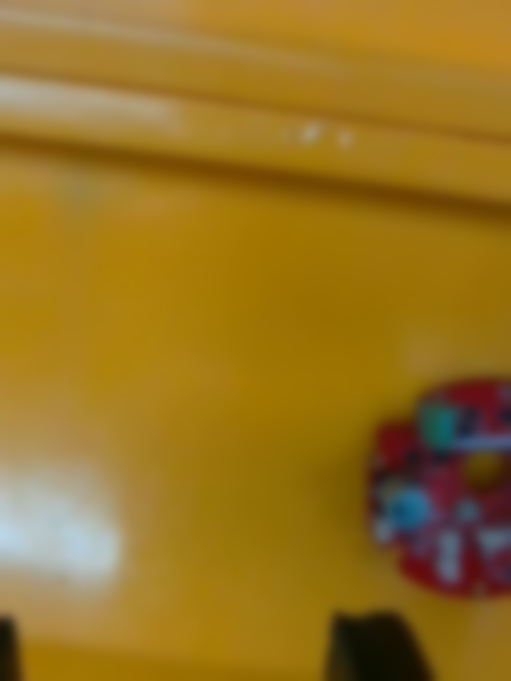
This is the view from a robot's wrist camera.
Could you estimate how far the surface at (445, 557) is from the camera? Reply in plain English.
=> As far as I can tell, the surface at (445, 557) is 28.7 cm from the camera.
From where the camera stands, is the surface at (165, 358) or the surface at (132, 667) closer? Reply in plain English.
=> The nearer to the camera, of the surface at (165, 358) and the surface at (132, 667), is the surface at (165, 358).
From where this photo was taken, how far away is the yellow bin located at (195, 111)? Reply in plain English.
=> The distance between the lens and the yellow bin located at (195, 111) is 17.5 cm.
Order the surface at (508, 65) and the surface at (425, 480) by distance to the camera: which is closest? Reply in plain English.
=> Of the surface at (508, 65) and the surface at (425, 480), the shallower in depth is the surface at (508, 65).
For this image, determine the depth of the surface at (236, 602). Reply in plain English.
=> The range from the camera to the surface at (236, 602) is 30.9 cm.
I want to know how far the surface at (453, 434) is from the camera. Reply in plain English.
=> The camera is separated from the surface at (453, 434) by 27.9 cm.
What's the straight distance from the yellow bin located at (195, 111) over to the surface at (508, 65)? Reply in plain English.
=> Measured point to point, the yellow bin located at (195, 111) and the surface at (508, 65) are 12.4 cm apart.
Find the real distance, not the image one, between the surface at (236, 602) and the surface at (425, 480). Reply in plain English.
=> The real-world distance between the surface at (236, 602) and the surface at (425, 480) is approximately 10.0 cm.
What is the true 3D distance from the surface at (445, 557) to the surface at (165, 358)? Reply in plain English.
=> The segment joining the surface at (445, 557) and the surface at (165, 358) has a length of 13.7 cm.
